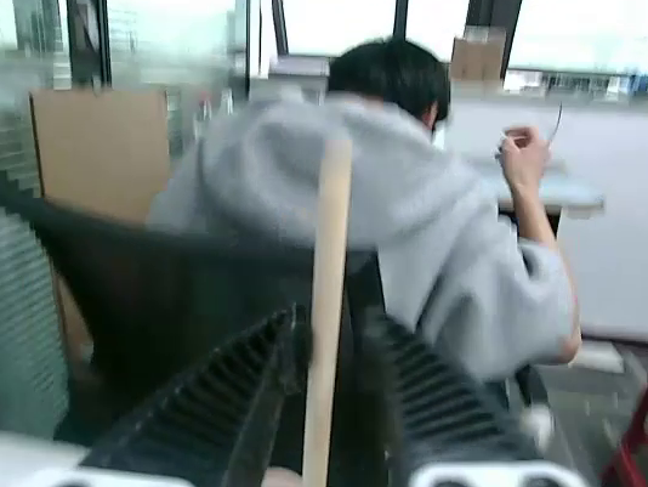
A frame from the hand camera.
Input: closest to cam between the point at [242, 341] and the point at [591, 364]? Return JSON.
Output: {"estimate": "point at [242, 341]"}
Input: Between the point at [591, 364] and the point at [640, 457], how far is it (cm)? Return JSON.
Output: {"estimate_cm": 58.0}
Input: For this photo, is the point at [226, 377] or the point at [640, 457] closer to the camera? Return JSON.
Output: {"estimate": "point at [226, 377]"}
Input: Would you say the point at [570, 39] sits under 90 cm away from the camera? Return JSON.
Output: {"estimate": false}
